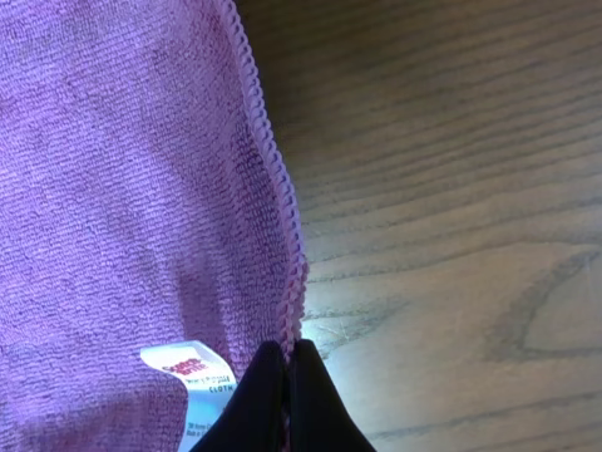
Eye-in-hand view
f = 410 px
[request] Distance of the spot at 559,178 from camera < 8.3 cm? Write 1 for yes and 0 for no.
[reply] 0
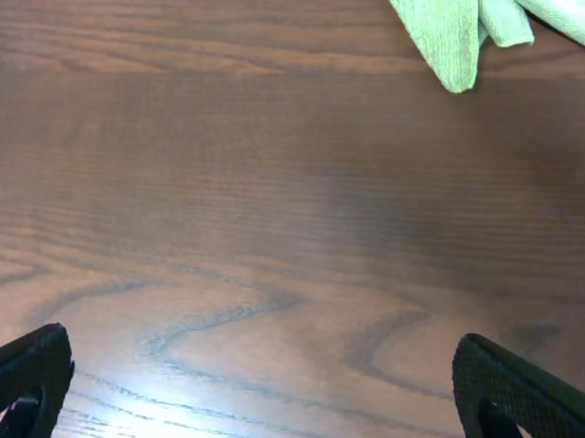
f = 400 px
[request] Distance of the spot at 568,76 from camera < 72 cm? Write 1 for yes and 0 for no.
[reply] 1
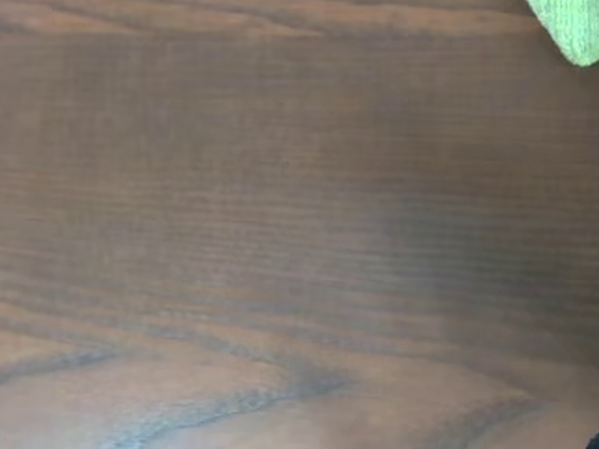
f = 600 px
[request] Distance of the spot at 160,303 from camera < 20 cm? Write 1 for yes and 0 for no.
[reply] 0
